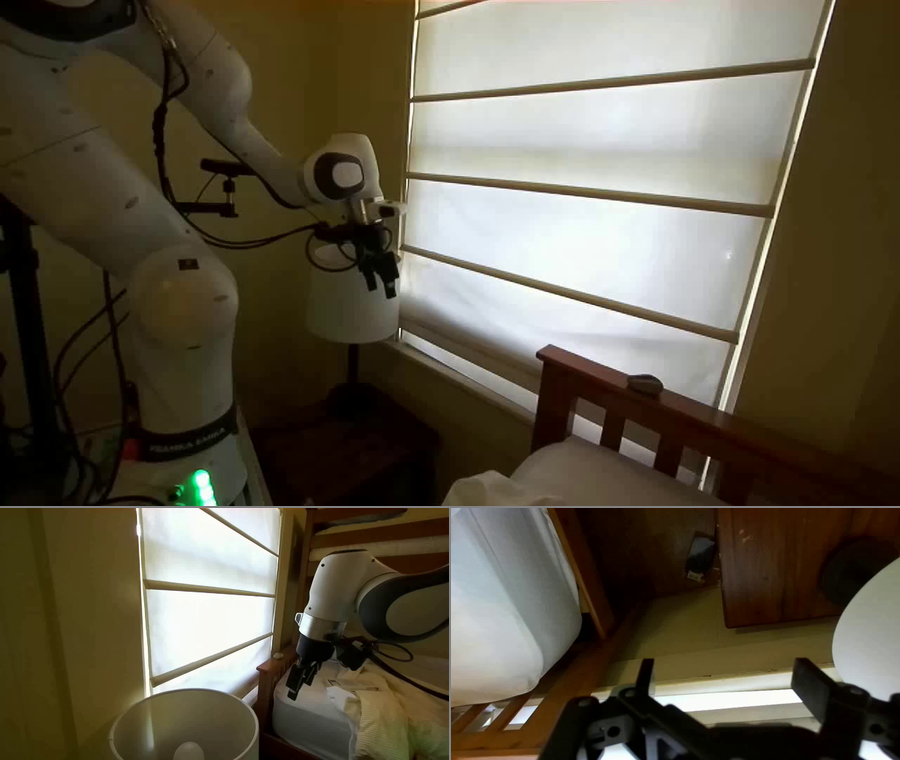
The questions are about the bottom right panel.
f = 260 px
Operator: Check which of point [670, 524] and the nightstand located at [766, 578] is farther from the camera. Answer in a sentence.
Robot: Between point [670, 524] and the nightstand located at [766, 578], the object deeper in the scene is point [670, 524].
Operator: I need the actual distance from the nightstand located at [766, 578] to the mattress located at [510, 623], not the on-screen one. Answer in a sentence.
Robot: The direct distance between the nightstand located at [766, 578] and the mattress located at [510, 623] works out to 0.55 meters.
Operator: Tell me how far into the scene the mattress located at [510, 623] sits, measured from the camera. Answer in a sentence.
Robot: The scene depth at the mattress located at [510, 623] is 0.45 meters.
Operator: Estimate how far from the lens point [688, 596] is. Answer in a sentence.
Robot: Point [688, 596] appears at a camera distance of 1.10 meters.
